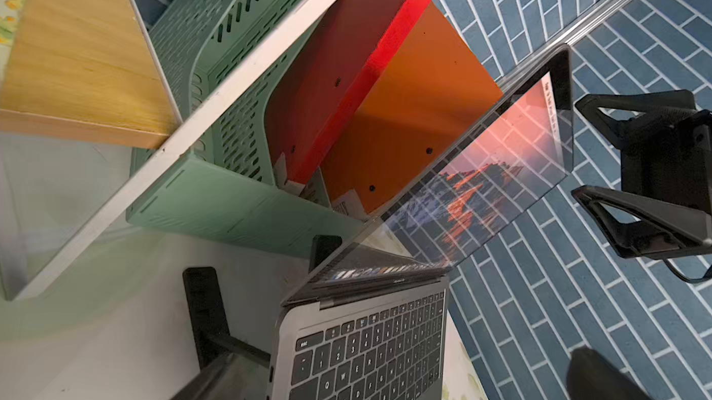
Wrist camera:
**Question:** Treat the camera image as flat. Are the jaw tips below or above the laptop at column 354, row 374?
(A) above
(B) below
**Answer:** (A)

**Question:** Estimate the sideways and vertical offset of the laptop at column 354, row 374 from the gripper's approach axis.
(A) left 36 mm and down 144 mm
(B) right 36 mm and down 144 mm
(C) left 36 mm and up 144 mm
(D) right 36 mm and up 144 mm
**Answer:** (A)

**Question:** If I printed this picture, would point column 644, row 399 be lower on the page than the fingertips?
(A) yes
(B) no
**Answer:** (A)

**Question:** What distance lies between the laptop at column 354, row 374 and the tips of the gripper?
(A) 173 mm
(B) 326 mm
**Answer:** (A)

